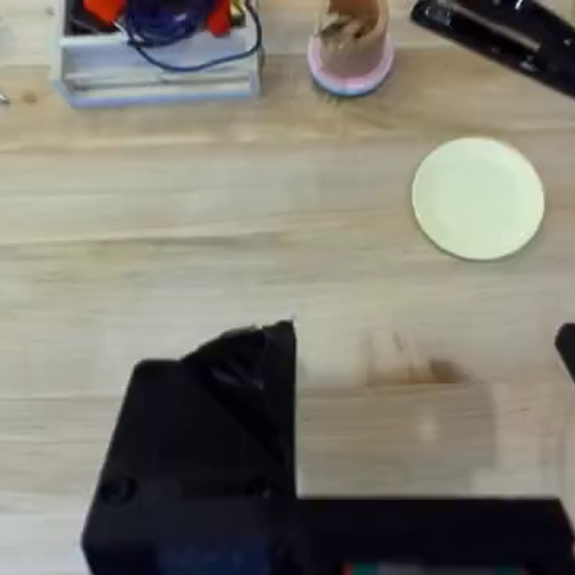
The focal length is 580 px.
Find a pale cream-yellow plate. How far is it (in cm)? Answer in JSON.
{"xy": [479, 197], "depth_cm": 51.6}
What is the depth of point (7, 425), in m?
0.486
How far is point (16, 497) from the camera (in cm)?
47.3
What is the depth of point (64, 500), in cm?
47.1
